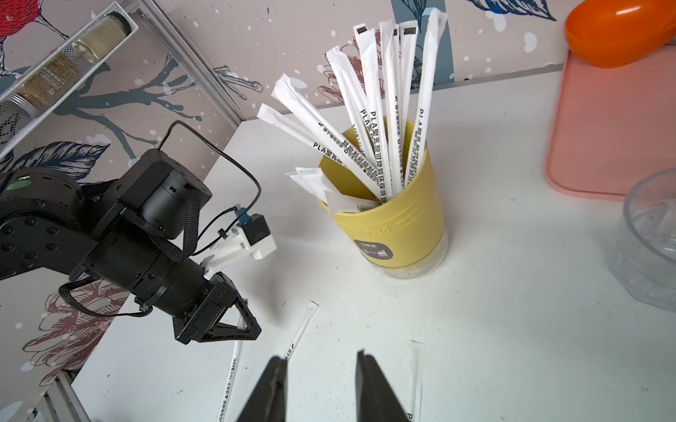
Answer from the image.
Which is at a greater distance from the camera, the yellow cup located at 400,221 or point 366,390?
yellow cup located at 400,221
I'd like to know the distance between point 148,336 and the yellow cup located at 400,221. In inches, please.
21.0
For point 223,14 and point 148,336, whose distance to the camera is larger?
point 223,14
Depth check: is point 631,139 in front of point 490,66 from the camera's point of view?
yes
